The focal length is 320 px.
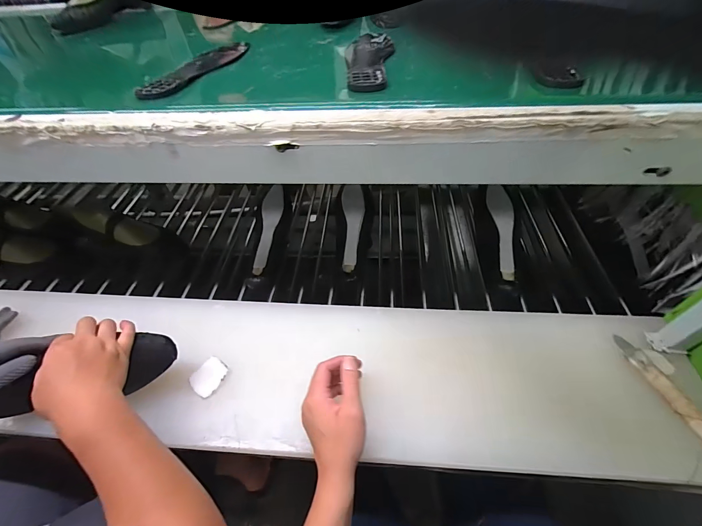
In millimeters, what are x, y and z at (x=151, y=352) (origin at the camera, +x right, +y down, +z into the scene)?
(-273, 122, 436)

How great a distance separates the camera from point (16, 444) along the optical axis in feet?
2.107

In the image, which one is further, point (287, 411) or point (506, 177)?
point (287, 411)

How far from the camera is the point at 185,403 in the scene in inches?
18.29

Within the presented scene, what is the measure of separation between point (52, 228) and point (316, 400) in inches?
32.70

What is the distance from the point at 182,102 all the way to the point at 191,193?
0.871 metres

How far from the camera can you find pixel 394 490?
597 mm

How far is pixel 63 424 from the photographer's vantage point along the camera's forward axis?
0.333 m

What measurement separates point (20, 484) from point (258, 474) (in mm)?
529

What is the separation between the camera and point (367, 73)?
0.471 metres

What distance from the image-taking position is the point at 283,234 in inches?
28.87

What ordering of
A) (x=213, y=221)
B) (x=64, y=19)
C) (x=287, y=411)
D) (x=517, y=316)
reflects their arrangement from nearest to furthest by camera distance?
1. (x=287, y=411)
2. (x=517, y=316)
3. (x=64, y=19)
4. (x=213, y=221)

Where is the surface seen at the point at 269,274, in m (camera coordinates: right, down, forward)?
(-0.174, 0.024, 0.683)

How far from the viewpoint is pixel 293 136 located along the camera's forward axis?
38.2 centimetres

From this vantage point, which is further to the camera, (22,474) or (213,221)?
(213,221)

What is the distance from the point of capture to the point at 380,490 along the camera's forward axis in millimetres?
596

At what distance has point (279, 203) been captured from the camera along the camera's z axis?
735mm

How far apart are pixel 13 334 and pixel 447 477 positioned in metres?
0.832

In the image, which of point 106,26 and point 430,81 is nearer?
point 430,81

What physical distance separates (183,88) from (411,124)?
35.0 centimetres

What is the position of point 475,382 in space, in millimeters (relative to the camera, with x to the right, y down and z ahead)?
(200, 191, 512)

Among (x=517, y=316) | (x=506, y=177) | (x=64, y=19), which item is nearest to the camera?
(x=506, y=177)

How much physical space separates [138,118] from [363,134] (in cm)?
28.2
